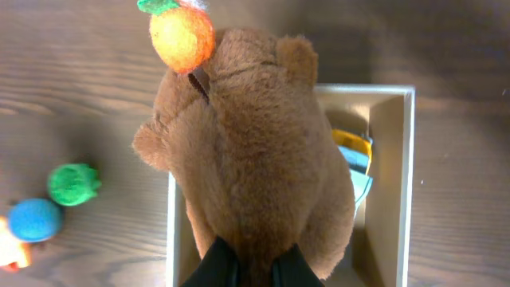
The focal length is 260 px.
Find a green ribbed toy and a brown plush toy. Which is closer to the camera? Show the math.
Green ribbed toy: at (73, 182), depth ≈ 31.2 cm
Brown plush toy: at (243, 146), depth ≈ 8.0 cm
Compare the depths: 8.0 < 31.2
Answer: brown plush toy
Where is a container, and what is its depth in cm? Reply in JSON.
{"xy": [369, 110], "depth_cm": 28.3}
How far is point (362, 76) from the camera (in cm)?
28.7
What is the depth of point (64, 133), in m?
0.34
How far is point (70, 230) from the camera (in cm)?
34.4
